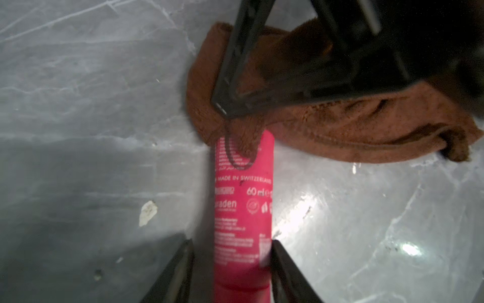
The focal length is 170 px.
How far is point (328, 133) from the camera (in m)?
0.116
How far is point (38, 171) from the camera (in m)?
0.092
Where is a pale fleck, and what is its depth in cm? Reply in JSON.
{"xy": [148, 212], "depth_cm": 9.7}
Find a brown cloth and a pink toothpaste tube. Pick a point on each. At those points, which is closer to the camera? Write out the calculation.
Brown cloth: pixel (340, 131), depth ≈ 11.7 cm
Pink toothpaste tube: pixel (243, 204), depth ≈ 8.6 cm
Compare the depths: 8.6 < 11.7
Closer to the camera: pink toothpaste tube
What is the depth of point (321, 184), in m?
0.120
